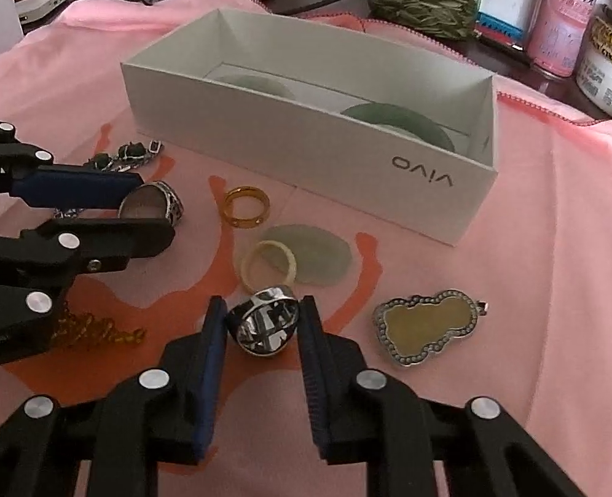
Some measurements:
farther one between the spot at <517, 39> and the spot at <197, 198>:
the spot at <517, 39>
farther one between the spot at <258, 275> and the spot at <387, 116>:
the spot at <387, 116>
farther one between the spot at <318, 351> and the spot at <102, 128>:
the spot at <102, 128>
